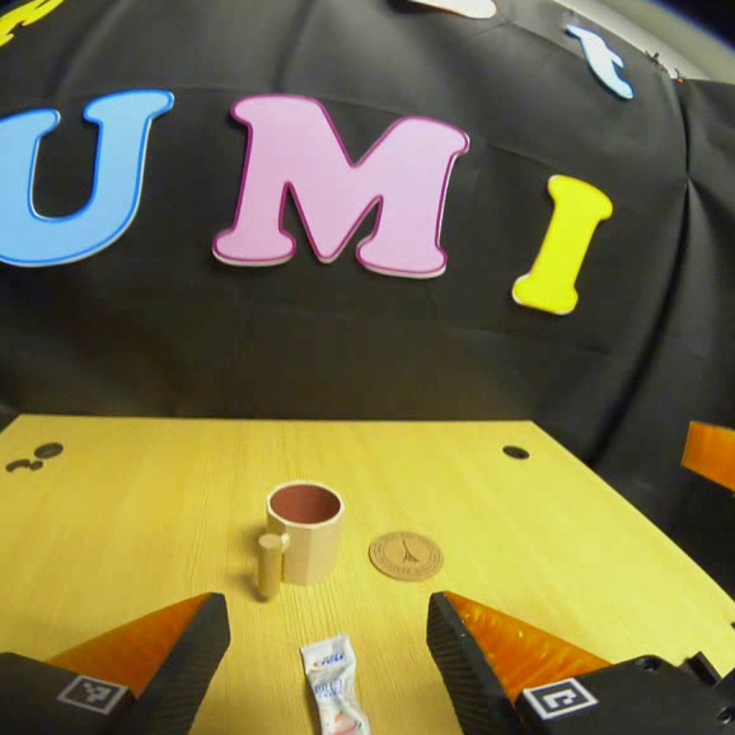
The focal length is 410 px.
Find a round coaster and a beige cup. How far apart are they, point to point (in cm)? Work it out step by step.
Round coaster: pixel (406, 555), depth ~ 46.2 cm
Beige cup: pixel (304, 504), depth ~ 42.6 cm
Offset across the image ~ 14.4 cm
Depth offset = 46.2 - 42.6 = 3.6 cm
Distance = sqrt(offset across the image**2 + depth offset**2) = sqrt(14.4**2 + 3.6**2) = 14.8 cm
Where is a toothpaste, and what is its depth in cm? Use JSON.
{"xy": [327, 656], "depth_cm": 31.2}
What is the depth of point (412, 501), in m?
0.566
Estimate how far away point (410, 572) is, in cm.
43.5
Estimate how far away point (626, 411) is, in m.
0.798
